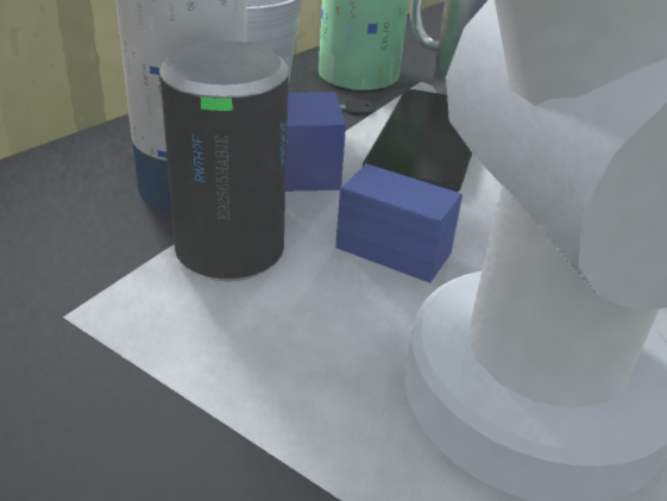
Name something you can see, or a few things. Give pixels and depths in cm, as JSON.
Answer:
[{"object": "phone", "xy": [422, 142], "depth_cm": 53.9}, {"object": "block", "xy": [314, 142], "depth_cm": 46.7}, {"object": "can", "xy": [226, 156], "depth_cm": 35.4}]

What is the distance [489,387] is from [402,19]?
385 mm

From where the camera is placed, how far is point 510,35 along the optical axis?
8.95 inches

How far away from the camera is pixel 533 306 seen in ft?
0.925

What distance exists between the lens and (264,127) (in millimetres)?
354

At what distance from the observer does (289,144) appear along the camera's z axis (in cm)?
46.6

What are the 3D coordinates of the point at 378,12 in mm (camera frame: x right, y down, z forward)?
(37, -196, 578)

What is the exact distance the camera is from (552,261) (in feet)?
0.875

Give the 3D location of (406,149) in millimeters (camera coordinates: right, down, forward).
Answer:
(54, -75, 528)

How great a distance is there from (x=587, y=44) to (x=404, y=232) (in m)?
0.209

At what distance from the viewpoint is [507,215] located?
0.280 m

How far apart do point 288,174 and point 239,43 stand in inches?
4.73

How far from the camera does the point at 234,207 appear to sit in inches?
14.70

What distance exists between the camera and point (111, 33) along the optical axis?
758 millimetres
